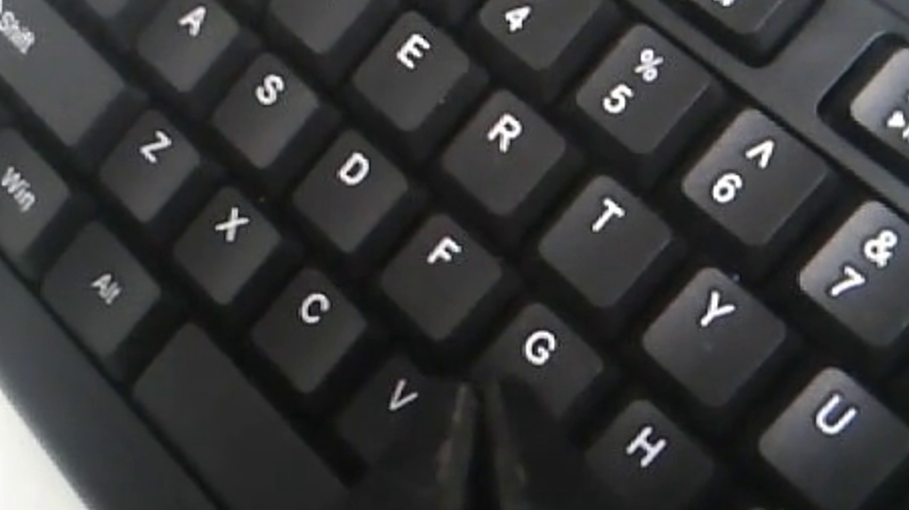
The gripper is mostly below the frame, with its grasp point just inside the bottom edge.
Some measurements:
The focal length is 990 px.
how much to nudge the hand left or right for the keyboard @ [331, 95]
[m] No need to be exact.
0.02 meters left
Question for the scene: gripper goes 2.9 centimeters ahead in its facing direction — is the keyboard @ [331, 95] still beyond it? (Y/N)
Y
